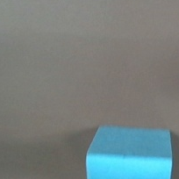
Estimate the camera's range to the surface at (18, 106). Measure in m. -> Around 0.296 metres
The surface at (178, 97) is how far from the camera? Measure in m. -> Around 0.268 metres
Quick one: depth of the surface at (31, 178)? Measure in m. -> Around 0.311 metres
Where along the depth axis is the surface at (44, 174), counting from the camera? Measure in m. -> Around 0.308 metres
